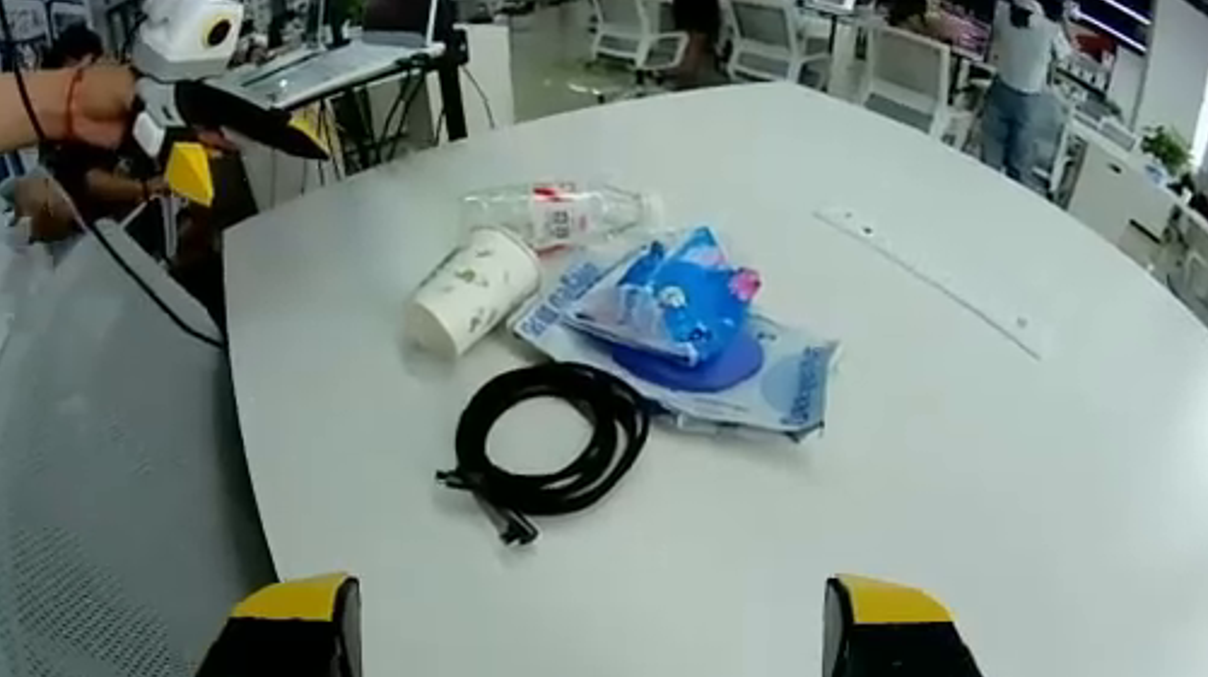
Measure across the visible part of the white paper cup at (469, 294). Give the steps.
True size ~ 5.5 cm
Edge pixels: (441, 266), (499, 324)
Size in the image = sqrt((499 - 441)**2 + (324 - 266)**2) = 82 px
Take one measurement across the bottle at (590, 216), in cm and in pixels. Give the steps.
True size ~ 16.9 cm
Edge pixels: (464, 216), (659, 216)
Size in the image = 659 - 464 = 195 px
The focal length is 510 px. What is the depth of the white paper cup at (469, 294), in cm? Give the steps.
Depth = focal length * true size / size in the image = 510 * 5.5 / 82 = 34.2 cm
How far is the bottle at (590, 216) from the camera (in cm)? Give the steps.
Depth = focal length * true size / size in the image = 510 * 16.9 / 195 = 44.2 cm
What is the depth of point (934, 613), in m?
0.073
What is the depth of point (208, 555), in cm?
22.2
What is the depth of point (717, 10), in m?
2.744
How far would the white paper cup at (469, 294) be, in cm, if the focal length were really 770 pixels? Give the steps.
Depth = focal length * true size / size in the image = 770 * 5.5 / 82 = 51.6 cm
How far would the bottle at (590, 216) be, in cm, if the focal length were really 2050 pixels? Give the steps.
Depth = focal length * true size / size in the image = 2050 * 16.9 / 195 = 177.7 cm
